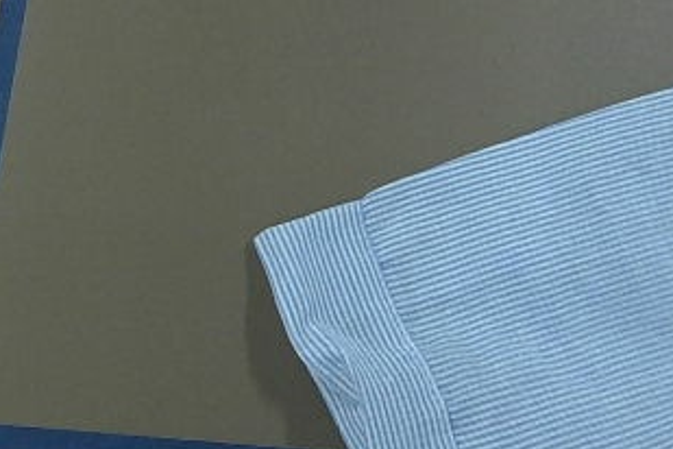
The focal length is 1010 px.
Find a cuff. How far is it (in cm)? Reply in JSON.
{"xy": [362, 360], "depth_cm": 35.2}
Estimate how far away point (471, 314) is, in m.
0.378
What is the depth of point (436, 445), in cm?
34.5
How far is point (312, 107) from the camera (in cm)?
39.8
